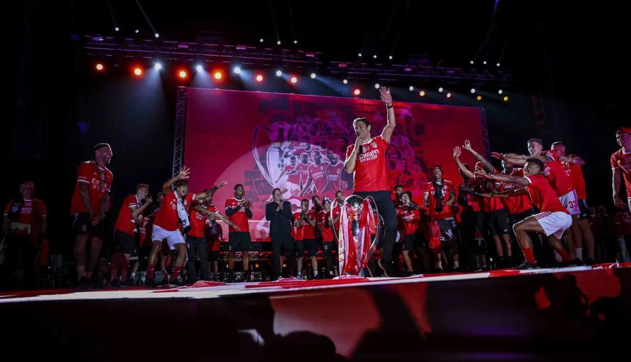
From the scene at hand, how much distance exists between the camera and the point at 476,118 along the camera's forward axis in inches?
517

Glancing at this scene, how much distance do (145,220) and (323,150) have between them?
5778mm

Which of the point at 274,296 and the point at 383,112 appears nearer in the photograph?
the point at 274,296

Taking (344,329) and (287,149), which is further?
(287,149)

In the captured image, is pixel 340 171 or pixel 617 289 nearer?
pixel 617 289

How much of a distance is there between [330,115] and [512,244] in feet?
22.0

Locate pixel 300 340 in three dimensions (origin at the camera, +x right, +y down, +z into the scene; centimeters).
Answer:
(-10, 102, 232)

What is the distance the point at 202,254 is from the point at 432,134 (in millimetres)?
8926

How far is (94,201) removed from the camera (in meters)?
6.07

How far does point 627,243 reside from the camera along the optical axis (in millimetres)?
10008

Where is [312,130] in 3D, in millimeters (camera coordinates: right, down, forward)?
(-115, -1711, 12180)

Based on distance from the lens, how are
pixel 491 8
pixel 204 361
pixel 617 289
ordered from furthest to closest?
pixel 491 8, pixel 617 289, pixel 204 361

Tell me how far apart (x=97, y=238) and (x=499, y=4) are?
42.2 ft

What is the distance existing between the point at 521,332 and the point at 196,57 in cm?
1123

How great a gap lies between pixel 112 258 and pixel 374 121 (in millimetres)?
8965

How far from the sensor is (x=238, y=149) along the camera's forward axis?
11641 millimetres

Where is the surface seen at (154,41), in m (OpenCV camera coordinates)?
(-4.90, -4.25, 11.07)

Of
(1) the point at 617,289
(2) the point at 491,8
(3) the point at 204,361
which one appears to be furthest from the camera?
(2) the point at 491,8

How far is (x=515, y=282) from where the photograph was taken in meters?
2.59

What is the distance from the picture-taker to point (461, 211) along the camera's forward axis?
8.84 meters

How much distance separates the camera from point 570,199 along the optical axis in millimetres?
6156

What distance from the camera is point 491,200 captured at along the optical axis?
8203 millimetres

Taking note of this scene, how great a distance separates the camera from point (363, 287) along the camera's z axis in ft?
7.96
